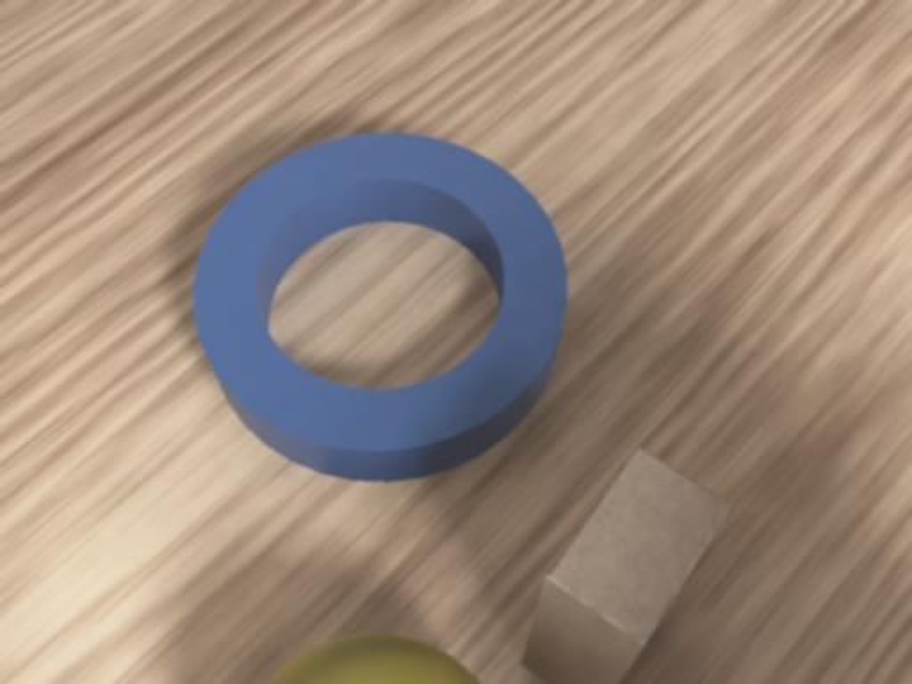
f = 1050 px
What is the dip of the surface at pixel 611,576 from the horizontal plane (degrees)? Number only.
0
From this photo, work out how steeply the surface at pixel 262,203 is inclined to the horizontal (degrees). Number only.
0
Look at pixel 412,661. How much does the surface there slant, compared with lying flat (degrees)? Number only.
48
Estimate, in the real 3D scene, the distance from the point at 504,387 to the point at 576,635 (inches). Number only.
3.5
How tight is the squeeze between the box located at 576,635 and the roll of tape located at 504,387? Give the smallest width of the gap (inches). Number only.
1.8
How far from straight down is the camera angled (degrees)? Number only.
29
